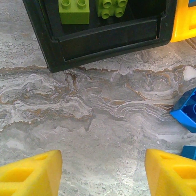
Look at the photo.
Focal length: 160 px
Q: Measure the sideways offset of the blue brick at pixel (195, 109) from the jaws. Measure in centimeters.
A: Close to 9.2 centimeters right.
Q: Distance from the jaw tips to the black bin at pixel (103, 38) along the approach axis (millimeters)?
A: Approx. 78 millimeters.
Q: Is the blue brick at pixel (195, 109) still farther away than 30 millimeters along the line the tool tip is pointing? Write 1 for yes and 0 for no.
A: 1
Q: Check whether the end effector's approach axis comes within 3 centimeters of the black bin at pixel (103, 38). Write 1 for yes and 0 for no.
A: 0
